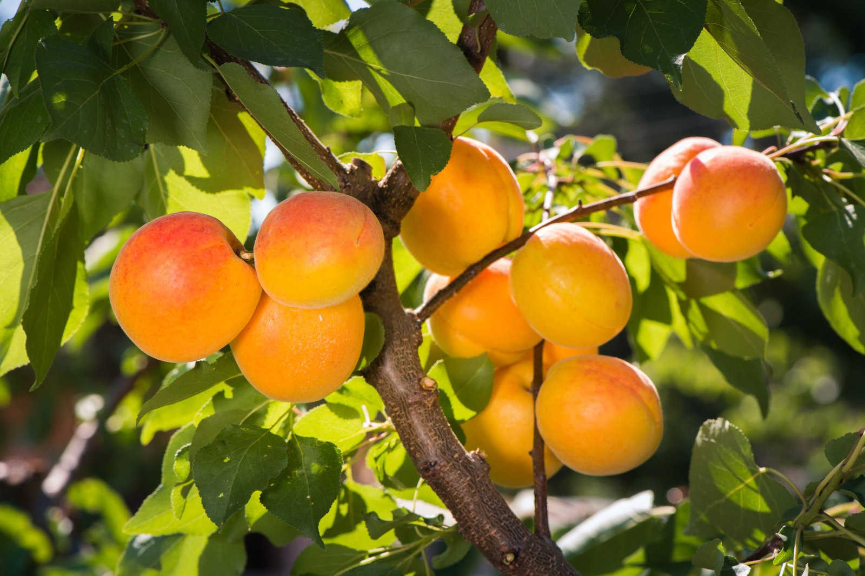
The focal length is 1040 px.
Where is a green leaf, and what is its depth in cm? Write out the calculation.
Pixel: (51, 297)
Edge pixels: (32, 386), (70, 213)
Apparent size = √((70 − 32)² + (386 − 213)²) = 177 px
Physical size ≈ 6.2 cm
Distance from the camera = focal length × physical size / apparent size = 1040 × 6.2 / 177 = 36.4 cm
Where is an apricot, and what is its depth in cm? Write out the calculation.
Pixel: (183, 286)
Edge pixels: (158, 359), (207, 215)
Apparent size = √((207 − 158)² + (359 − 215)²) = 152 px
Physical size ≈ 4.5 cm
Distance from the camera = focal length × physical size / apparent size = 1040 × 4.5 / 152 = 30.8 cm
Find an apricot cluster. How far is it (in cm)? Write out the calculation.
Pixel: (530, 315)
Edge pixels: (454, 144), (610, 473)
Apparent size = √((610 − 454)² + (473 − 144)²) = 364 px
Physical size ≈ 13.4 cm
Distance from the camera = focal length × physical size / apparent size = 1040 × 13.4 / 364 = 38.3 cm
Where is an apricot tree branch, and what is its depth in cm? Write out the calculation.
Pixel: (526, 236)
Edge pixels: (414, 311), (674, 177)
Apparent size = √((674 − 414)² + (311 − 177)²) = 292 px
Physical size ≈ 10.8 cm
Distance from the camera = focal length × physical size / apparent size = 1040 × 10.8 / 292 = 38.5 cm
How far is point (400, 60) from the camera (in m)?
0.32
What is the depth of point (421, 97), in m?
0.32
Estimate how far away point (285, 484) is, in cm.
33.2
